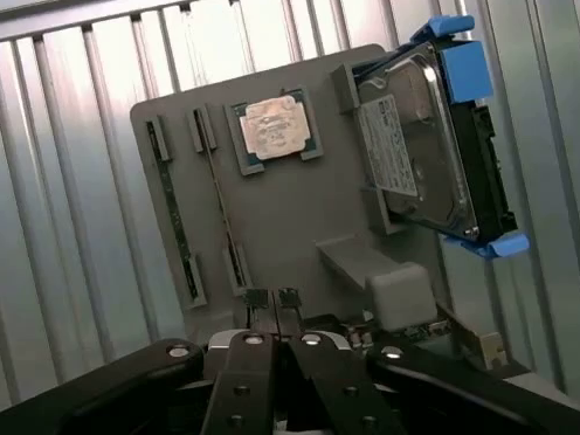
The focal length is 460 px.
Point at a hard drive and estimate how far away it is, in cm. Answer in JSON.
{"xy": [432, 154], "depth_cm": 23.8}
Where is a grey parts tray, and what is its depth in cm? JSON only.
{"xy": [247, 213], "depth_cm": 36.0}
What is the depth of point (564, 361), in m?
0.377
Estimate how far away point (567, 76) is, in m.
0.376
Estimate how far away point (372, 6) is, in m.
0.370
